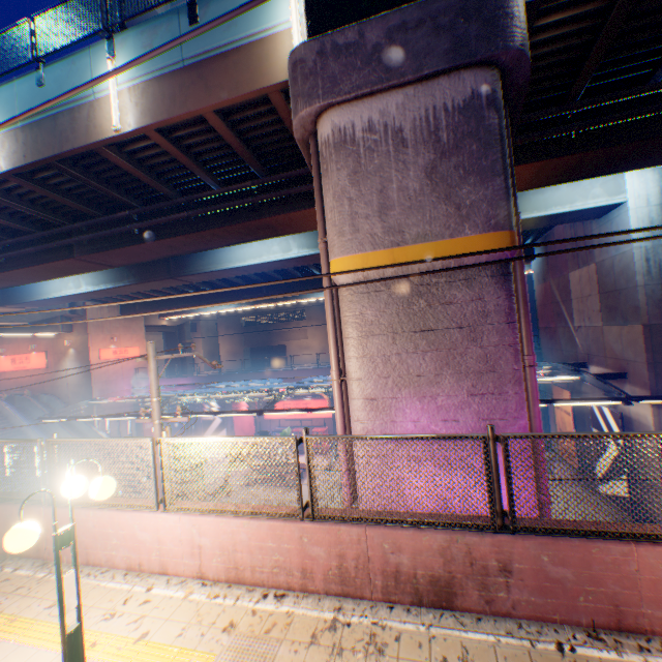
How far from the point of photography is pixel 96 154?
9.83 metres

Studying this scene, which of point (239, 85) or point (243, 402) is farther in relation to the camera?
point (243, 402)

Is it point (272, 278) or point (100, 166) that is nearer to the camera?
point (100, 166)

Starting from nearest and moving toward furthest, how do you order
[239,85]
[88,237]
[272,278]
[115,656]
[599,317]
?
[115,656], [239,85], [88,237], [599,317], [272,278]

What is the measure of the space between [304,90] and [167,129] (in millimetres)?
4722

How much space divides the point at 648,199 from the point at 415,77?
12.8 meters

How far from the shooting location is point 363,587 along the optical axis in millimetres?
4488

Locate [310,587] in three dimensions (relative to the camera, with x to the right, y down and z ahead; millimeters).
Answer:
(-286, 3629, 4691)

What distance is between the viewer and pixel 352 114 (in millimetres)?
6113

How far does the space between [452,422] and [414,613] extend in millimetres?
2729

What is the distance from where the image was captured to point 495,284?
554 centimetres

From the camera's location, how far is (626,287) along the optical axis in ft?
44.2

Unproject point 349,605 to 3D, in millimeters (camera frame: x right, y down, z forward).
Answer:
(242, 3669, 4422)

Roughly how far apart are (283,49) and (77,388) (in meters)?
34.7

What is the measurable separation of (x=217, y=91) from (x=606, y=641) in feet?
37.4

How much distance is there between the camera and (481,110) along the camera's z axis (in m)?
5.54

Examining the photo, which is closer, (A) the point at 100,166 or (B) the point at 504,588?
(B) the point at 504,588

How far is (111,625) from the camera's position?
4.50m

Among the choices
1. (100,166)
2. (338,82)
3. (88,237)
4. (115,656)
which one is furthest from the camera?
(88,237)

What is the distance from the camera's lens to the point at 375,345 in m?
6.08

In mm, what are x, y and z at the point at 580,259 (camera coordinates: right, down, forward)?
(12830, -3692, 17000)

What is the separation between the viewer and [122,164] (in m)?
9.78

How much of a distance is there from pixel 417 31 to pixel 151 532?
957 cm
